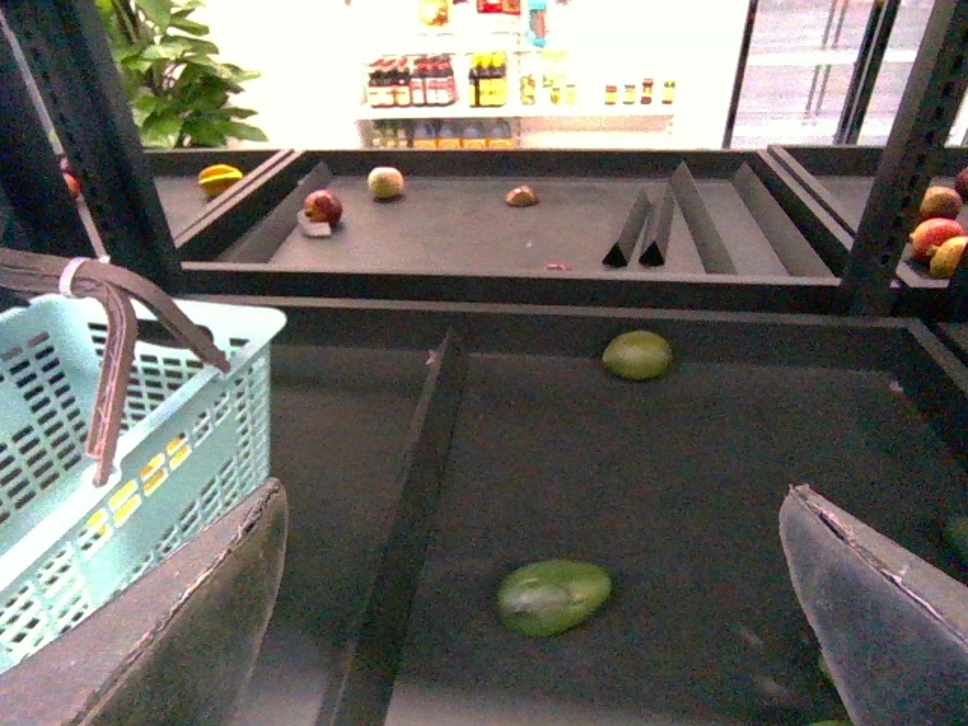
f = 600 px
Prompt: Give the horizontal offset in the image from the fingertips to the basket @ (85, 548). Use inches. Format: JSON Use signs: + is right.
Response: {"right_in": -10.4}

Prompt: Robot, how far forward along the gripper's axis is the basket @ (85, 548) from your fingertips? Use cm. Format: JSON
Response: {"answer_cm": 19.8}

